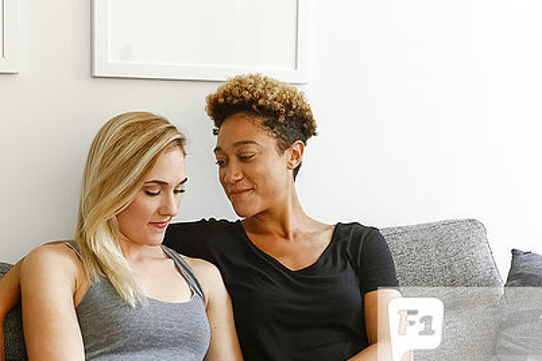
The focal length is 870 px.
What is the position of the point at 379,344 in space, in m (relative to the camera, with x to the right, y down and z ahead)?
(0.26, 0.39, 2.06)

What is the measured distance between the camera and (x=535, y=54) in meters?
2.77

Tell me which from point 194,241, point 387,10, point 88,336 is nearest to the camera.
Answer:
point 88,336

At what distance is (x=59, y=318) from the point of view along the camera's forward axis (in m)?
1.75

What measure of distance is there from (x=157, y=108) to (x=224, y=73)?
21 centimetres

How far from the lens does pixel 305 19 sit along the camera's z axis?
2470mm

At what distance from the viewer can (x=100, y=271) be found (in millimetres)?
1883

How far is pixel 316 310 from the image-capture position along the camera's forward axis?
2.08 meters

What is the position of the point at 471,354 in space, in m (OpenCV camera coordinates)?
(0.54, 0.47, 2.33)

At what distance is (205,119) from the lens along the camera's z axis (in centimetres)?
242

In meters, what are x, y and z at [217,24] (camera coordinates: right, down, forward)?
(-0.15, -0.43, 2.39)

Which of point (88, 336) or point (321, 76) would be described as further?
point (321, 76)

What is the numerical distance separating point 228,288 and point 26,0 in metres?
0.89

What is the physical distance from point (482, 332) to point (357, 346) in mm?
440

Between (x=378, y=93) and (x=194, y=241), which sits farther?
(x=378, y=93)

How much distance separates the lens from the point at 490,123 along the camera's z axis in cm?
274

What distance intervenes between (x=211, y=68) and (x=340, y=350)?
847 mm

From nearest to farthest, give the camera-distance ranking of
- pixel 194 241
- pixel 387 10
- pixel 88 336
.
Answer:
1. pixel 88 336
2. pixel 194 241
3. pixel 387 10

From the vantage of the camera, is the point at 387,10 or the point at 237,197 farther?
the point at 387,10

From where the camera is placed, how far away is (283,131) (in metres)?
2.19

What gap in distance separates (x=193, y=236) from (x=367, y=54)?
82 centimetres

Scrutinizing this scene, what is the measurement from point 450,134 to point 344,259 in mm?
728

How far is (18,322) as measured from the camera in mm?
1916
